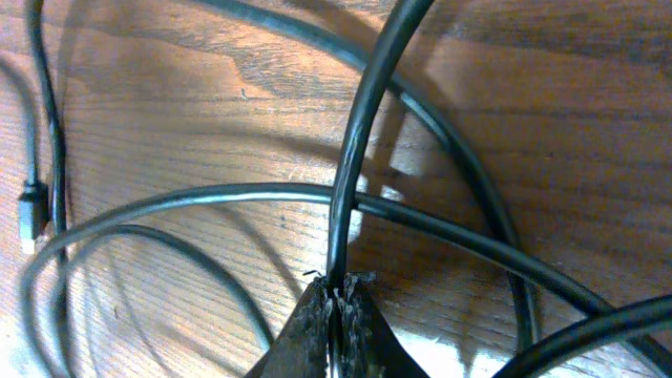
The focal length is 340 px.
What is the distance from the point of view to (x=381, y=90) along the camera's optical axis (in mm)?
76

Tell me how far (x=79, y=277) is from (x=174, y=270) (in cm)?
9.1

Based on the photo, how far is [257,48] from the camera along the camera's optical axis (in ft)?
0.307

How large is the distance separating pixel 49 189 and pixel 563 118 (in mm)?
223

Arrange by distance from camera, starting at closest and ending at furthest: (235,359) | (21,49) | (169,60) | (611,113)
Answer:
1. (611,113)
2. (169,60)
3. (235,359)
4. (21,49)

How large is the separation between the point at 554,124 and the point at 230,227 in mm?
96

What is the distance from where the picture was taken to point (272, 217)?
10.6cm

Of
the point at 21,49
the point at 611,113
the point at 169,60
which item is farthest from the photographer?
the point at 21,49

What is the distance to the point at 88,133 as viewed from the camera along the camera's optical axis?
0.147 m

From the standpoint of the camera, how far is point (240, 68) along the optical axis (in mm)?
98

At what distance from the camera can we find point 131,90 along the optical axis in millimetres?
125

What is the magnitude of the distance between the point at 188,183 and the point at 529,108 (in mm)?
107

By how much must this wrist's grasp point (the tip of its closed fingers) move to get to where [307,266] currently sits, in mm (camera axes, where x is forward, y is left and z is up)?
(8, 8, 11)

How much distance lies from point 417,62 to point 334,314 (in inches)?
2.52

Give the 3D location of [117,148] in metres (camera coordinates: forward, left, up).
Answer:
(0.139, 0.089, 0.016)

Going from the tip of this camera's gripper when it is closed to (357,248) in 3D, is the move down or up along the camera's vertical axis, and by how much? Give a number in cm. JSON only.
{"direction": "up", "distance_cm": 1.8}

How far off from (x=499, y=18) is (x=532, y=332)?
2.63 inches

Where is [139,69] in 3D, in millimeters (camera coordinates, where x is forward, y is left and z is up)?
(120, 69, 42)

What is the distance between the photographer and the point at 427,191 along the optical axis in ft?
0.263

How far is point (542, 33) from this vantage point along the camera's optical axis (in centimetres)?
6.2

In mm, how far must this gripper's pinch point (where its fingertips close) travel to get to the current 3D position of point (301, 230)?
25

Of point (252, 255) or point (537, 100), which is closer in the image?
point (537, 100)

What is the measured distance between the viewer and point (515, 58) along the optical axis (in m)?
0.065

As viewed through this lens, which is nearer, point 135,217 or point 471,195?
point 471,195

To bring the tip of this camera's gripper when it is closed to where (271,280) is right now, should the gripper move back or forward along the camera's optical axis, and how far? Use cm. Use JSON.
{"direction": "forward", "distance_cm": 1.8}

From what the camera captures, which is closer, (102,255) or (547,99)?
(547,99)

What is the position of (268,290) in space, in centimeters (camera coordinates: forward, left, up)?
(11.4, 2.2, -3.5)
